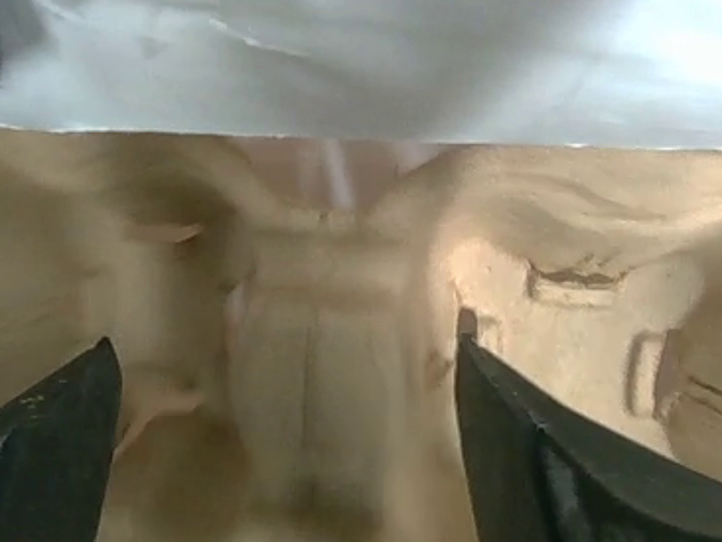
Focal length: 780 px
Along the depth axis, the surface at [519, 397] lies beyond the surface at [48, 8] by 5.8 centimetres.
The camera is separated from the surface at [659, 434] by 14.9 centimetres.
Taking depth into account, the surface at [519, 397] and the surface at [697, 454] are 5.2 centimetres apart.
